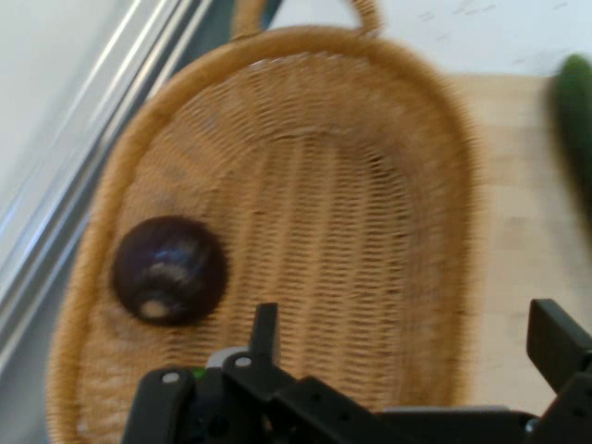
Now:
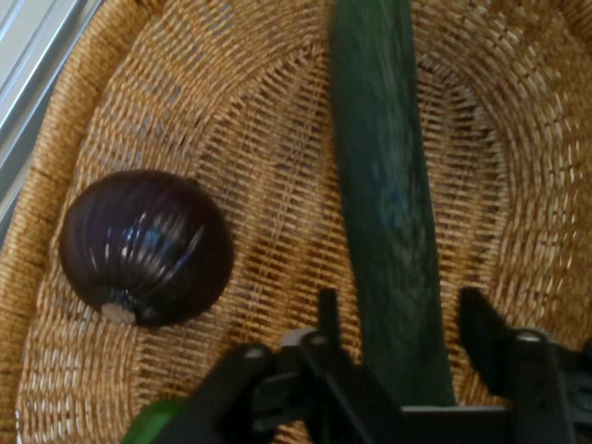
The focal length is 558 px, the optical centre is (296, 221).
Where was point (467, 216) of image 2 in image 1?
[387, 226]
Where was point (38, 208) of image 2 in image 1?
[94, 250]
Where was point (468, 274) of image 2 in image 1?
[393, 263]
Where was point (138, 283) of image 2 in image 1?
[167, 284]
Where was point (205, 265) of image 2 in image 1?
[211, 270]
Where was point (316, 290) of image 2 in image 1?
[292, 291]
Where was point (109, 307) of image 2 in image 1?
[148, 306]
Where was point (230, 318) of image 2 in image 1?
[231, 320]
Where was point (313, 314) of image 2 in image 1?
[291, 308]
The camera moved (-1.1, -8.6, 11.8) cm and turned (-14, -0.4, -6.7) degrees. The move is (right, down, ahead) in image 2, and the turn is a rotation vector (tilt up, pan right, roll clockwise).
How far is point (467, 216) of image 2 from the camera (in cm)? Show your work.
In image 1: (387, 226)
Lens distortion: small
With the camera's turn undone = (387, 226) rotated by (14, 0.4, 6.7) degrees = (400, 99)
Shift in y = 99 - 216 = -117 px
Pixels from centre = 99 - 221 = -122 px
Depth = (focal length × move down - pixels from centre × move ahead) / shift = (558 × (-8.6) - (-122) × 11.8) / (-117) = (-4798.8 - (-1439.6)) / (-117) = -3359.2 / (-117) = 28.7 cm
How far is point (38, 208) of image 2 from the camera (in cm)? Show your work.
In image 1: (94, 250)
Lens distortion: small
With the camera's turn undone = (94, 250) rotated by (14, 0.4, 6.7) degrees = (100, 88)
Shift in y = 88 - 208 = -120 px
Pixels from centre = 88 - 221 = -133 px
Depth = (focal length × move down - pixels from centre × move ahead) / shift = (558 × (-8.6) - (-133) × 11.8) / (-120) = (-4798.8 - (-1569.4)) / (-120) = -3229.4 / (-120) = 26.9 cm
